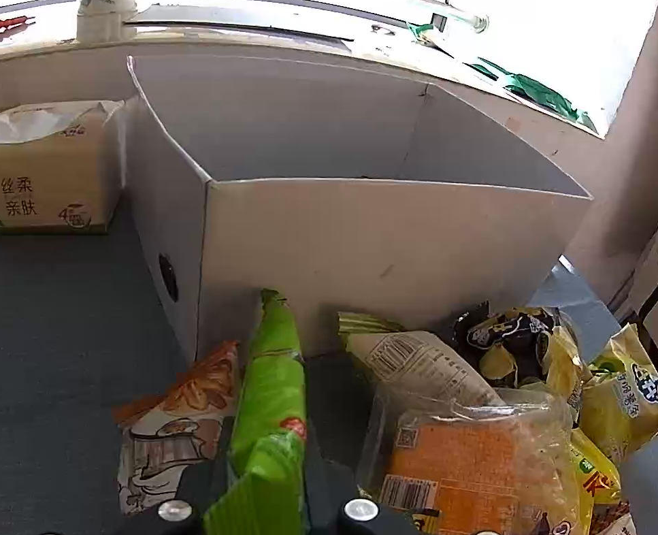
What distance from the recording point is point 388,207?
18.5 cm

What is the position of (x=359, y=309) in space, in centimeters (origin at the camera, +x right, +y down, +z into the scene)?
(1.7, 2.3, 23.6)

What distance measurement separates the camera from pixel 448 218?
8.25 inches

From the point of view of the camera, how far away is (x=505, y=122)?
538 mm

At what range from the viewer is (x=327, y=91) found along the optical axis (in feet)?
1.145

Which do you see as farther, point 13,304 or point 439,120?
point 439,120

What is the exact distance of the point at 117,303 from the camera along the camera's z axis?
9.27 inches

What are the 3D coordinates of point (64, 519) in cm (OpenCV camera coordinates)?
(-11.5, 11.0, 13.3)

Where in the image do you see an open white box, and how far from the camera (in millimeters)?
(384, 231), 195 millimeters

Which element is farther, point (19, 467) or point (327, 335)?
point (327, 335)

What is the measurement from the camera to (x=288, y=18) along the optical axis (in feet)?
1.754

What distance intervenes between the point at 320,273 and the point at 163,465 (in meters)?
0.112

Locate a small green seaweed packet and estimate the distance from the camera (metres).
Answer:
[268, 395], 0.101 metres

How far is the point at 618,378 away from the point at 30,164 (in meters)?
0.429

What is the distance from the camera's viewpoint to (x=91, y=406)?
18.0cm

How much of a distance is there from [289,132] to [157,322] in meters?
0.210

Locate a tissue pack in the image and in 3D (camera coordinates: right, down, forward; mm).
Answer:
(37, 177), at (-195, -69, 231)

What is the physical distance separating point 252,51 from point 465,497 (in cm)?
39.2

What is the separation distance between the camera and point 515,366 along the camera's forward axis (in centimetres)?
22.3

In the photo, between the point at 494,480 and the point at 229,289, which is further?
the point at 229,289
